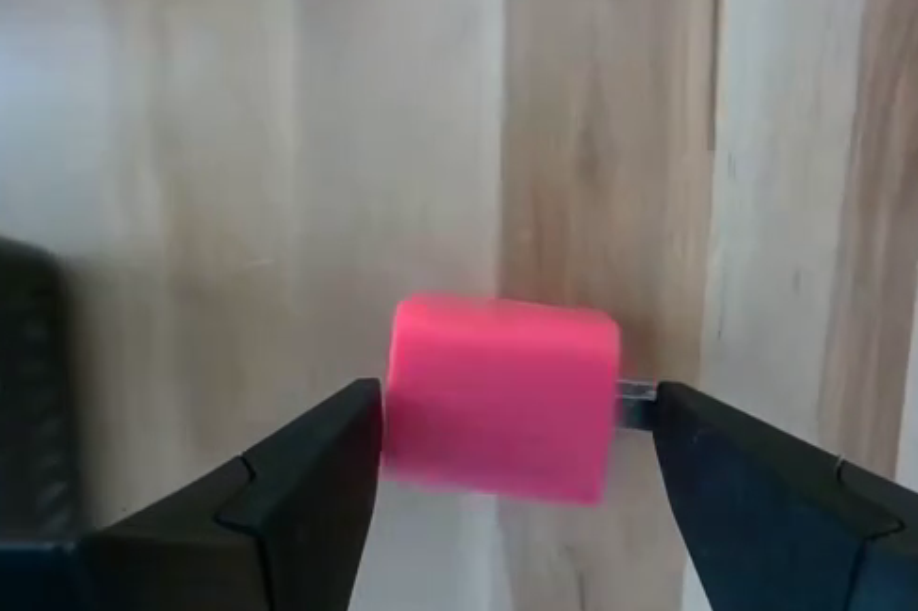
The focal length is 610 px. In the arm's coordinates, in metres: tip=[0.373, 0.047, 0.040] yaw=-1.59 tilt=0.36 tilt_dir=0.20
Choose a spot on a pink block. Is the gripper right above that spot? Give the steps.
Pink block: at (503, 397)
Spot straight below the gripper: (516, 419)
Gap right in the image ≈ -0.002 m
Gap up in the image ≈ 0.005 m
Image right, in the arm's axes = (cos(yaw), sin(yaw)) = (cos(-1.59), sin(-1.59)) = (-0.019, -1.000)
Image up, in the arm's axes = (-sin(yaw), cos(yaw)) = (1.000, -0.019)
Move = gap right · image right + gap up · image up = -0.002 · (-0.019, -1.000) + 0.005 · (1.000, -0.019) = (0.005, 0.002) m
Goal = tip + move = (0.373, 0.047) + (0.005, 0.002) = (0.378, 0.049) m
Length of the move = √(0.005² + 0.002²) = 0.005 m
Lined up (within 0.02 m)? 0.005 < 0.02, so yes
